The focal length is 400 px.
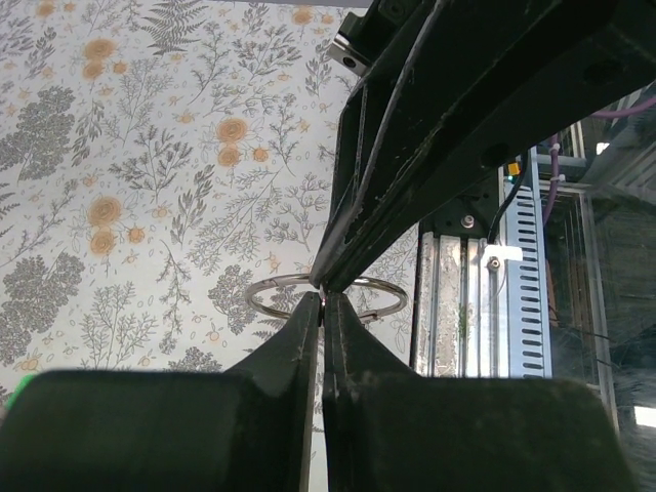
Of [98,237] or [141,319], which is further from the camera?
[98,237]

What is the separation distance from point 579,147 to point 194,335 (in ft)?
3.444

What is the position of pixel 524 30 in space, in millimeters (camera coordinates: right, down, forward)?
(43, -49, 88)

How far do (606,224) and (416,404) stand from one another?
1.134 meters

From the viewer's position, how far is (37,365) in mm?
400

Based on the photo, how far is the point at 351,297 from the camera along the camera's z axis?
415 millimetres

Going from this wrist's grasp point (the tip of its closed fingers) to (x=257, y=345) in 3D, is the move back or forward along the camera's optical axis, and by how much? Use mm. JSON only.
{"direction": "forward", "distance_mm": 249}

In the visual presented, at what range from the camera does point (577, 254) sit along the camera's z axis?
3.105 feet

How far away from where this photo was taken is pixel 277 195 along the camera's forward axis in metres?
0.466

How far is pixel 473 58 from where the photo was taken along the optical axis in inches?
3.80

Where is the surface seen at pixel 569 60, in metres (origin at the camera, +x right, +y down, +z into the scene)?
(0.053, -0.042, 0.087)

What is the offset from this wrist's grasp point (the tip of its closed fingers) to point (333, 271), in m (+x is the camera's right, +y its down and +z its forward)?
(0.005, -0.011, -0.002)

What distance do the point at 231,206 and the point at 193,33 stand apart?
1.008 feet

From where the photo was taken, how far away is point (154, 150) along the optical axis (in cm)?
50.0

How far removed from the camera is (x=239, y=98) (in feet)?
1.731

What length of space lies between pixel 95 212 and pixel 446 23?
48.4 cm

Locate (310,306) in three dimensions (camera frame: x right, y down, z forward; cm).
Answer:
(-0.6, 1.7, 12.1)

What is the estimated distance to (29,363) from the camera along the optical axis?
1.315 feet

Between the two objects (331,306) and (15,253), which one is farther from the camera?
(15,253)

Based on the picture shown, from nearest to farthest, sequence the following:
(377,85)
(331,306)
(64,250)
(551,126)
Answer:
1. (551,126)
2. (331,306)
3. (377,85)
4. (64,250)

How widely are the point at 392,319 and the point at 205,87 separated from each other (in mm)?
396

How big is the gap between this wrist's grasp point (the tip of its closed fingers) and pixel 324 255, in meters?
0.017

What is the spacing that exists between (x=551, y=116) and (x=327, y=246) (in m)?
0.083

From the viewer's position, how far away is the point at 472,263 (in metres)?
0.424

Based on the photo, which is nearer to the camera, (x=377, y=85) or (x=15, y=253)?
(x=377, y=85)

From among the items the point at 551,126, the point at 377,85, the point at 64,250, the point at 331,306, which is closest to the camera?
the point at 551,126

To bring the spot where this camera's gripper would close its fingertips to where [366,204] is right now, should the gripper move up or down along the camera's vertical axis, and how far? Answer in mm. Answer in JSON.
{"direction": "up", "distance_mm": 34}
